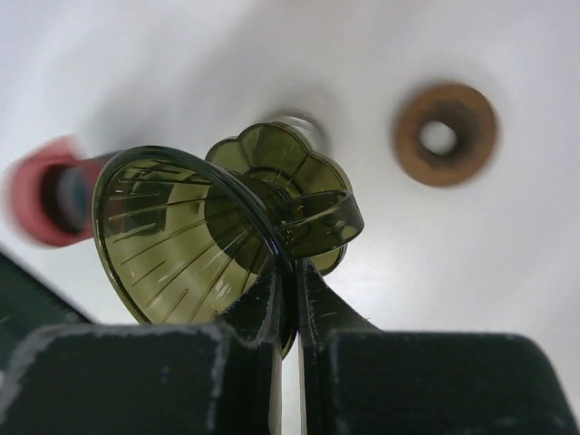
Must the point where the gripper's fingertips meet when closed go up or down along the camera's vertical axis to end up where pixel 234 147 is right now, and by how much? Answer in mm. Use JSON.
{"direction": "up", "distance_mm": 52}

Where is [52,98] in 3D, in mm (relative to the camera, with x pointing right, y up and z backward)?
(-263, 132, -380)

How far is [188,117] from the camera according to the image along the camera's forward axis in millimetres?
373

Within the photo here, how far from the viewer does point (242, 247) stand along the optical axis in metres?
0.194

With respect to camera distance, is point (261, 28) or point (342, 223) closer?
point (342, 223)

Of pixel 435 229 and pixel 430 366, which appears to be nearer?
pixel 430 366

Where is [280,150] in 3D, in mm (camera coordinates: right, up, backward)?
(-6, 32, -165)

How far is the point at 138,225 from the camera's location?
6.94 inches

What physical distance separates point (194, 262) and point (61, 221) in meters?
0.157

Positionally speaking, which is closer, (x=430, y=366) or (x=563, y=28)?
(x=430, y=366)

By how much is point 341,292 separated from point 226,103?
235mm

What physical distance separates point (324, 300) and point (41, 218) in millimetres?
273

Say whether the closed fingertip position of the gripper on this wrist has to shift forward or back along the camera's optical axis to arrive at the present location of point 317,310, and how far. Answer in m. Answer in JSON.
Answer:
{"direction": "back", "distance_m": 0.064}

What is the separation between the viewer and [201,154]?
37.8 cm

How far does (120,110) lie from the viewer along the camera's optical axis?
0.377 m

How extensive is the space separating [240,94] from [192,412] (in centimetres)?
37.0

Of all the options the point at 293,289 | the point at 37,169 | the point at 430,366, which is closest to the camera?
the point at 430,366

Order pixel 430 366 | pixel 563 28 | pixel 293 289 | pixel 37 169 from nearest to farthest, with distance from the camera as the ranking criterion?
pixel 430 366, pixel 293 289, pixel 37 169, pixel 563 28

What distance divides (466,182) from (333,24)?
0.688ft

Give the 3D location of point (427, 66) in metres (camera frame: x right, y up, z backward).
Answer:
(0.133, 0.153, -0.352)

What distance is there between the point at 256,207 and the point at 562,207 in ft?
1.235

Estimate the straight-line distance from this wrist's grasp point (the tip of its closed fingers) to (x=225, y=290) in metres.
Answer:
0.061

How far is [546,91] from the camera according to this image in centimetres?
34.8

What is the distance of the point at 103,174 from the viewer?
143 millimetres

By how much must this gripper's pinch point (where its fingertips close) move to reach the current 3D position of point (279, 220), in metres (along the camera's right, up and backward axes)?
(-0.004, 0.016, 0.011)

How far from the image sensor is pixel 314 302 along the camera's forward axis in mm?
91

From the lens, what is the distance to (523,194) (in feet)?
1.187
